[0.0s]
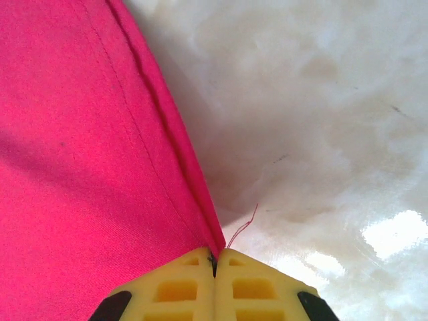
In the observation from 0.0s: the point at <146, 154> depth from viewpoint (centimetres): 12.9
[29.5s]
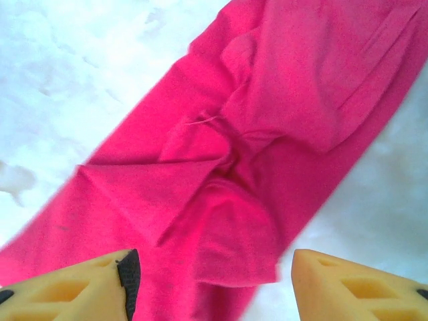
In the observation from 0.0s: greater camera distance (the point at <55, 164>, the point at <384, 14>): point at <55, 164>
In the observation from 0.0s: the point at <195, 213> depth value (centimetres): 12.3
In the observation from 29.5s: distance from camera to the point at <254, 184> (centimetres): 20.4
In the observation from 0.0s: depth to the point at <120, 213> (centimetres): 13.7
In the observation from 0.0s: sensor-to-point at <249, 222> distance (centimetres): 12.6
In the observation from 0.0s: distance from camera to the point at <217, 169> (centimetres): 12.8
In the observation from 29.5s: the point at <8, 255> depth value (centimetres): 18.7
